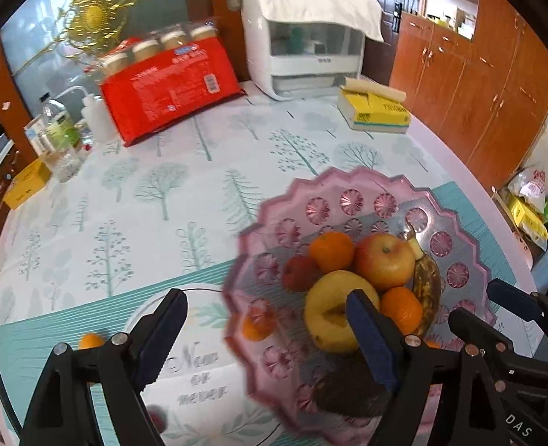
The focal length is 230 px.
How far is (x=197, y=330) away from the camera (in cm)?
21.3

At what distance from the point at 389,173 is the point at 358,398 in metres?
0.329

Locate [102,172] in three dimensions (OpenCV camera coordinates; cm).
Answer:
(-34.0, -10.4, 36.2)

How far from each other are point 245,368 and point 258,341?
26mm

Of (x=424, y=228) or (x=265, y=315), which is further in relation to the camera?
(x=424, y=228)

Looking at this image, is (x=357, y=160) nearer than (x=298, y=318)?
No

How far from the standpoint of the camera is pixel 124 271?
249 millimetres

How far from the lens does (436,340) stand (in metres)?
0.174

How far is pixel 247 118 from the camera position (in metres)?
0.430

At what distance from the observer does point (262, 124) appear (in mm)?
415

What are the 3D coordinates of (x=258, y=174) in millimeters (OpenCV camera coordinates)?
(-23, -71, 338)

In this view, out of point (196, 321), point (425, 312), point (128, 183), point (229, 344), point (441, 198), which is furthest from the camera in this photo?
point (128, 183)

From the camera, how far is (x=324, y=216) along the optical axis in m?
0.247

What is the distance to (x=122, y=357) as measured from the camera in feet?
0.186

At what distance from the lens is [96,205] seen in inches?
12.32

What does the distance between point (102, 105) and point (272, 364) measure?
59.1cm

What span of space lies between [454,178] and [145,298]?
547mm

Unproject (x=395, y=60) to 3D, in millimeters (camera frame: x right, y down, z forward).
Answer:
(1108, -1468, 1487)

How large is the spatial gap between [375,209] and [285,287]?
14.0 cm

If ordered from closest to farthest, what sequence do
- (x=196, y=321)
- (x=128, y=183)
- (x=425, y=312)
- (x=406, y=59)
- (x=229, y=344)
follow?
(x=229, y=344), (x=425, y=312), (x=196, y=321), (x=128, y=183), (x=406, y=59)

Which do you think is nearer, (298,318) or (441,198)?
(298,318)

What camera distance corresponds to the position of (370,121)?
1.275 feet

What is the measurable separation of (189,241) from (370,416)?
0.872ft
